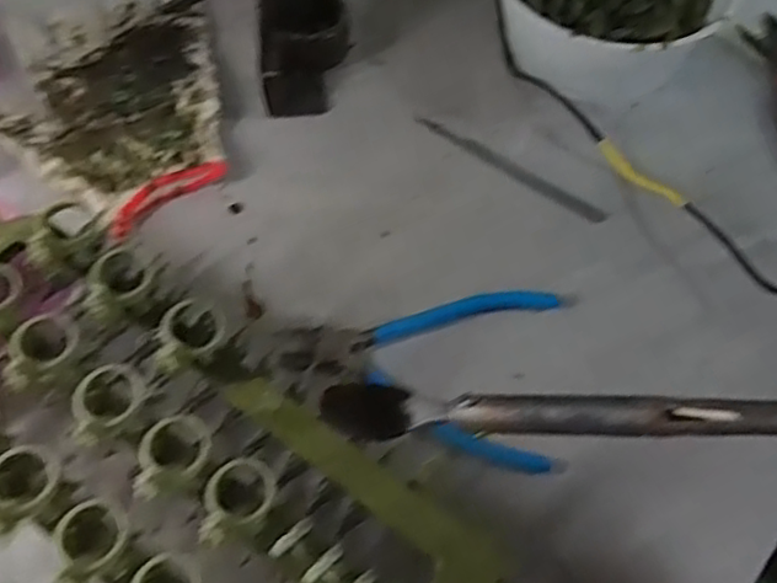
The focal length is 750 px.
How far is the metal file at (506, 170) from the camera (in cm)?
49.0
